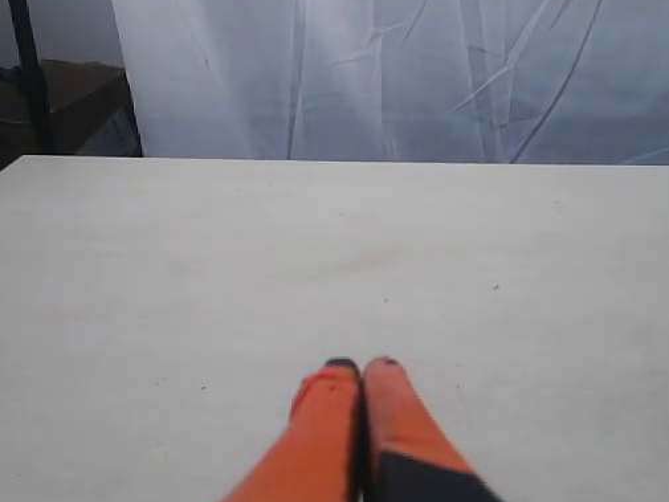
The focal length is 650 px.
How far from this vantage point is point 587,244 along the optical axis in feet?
1.766

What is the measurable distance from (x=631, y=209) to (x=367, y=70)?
1.170 feet

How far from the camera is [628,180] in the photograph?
2.111 ft

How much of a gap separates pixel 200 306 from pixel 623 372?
0.289 meters

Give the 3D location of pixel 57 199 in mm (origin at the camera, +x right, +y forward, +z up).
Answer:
(-268, 645, 50)

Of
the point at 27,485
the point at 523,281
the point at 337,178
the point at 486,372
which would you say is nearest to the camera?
the point at 27,485

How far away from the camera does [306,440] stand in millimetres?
87

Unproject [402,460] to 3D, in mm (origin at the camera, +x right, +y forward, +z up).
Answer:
(9, 83, -26)

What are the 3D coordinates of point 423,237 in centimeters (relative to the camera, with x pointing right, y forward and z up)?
(7.6, 55.7, 1.1)

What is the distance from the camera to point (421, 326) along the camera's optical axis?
0.449 metres

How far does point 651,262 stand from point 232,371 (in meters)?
0.335

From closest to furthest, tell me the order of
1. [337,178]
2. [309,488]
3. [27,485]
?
[309,488]
[27,485]
[337,178]

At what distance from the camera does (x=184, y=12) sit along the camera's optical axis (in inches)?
30.25

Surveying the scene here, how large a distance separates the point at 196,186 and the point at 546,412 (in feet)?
1.375

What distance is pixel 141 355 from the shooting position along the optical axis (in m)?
0.435

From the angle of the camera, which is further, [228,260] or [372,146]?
[372,146]

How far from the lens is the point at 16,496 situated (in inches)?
13.50

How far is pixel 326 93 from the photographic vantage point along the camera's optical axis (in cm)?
80.8

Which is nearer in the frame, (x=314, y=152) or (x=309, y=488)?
(x=309, y=488)

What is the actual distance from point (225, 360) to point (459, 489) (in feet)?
1.188

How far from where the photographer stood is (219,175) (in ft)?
2.246

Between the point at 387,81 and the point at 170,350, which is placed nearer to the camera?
the point at 170,350

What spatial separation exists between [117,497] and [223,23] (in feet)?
1.919
